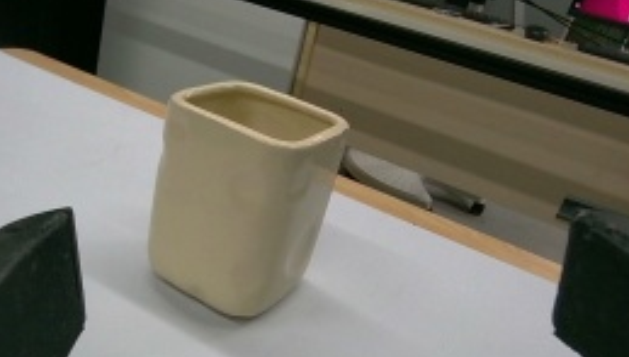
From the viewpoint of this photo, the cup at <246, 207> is 25.0 centimetres away.
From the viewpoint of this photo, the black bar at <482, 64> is 108.0 centimetres away.
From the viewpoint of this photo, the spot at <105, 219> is 33.8 centimetres away.
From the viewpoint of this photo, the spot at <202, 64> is 165.1 centimetres away.
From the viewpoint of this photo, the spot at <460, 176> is 145.1 centimetres away.
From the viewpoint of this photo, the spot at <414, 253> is 41.0 centimetres away.
